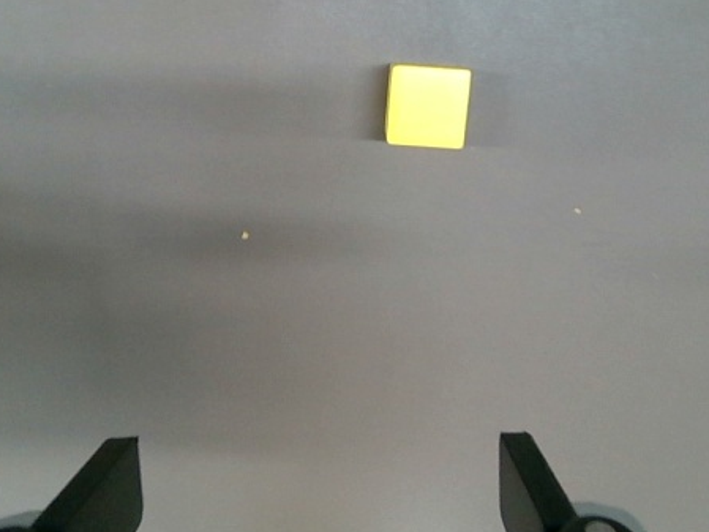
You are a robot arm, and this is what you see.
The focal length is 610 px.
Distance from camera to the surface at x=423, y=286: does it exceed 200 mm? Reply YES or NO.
YES
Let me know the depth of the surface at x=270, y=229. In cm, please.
44.6 cm
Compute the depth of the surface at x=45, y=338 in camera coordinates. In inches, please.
19.0 in
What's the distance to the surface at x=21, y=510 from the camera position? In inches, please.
21.3 in
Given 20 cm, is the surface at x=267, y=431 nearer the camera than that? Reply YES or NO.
NO
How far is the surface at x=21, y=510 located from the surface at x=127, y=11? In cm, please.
42.9 cm
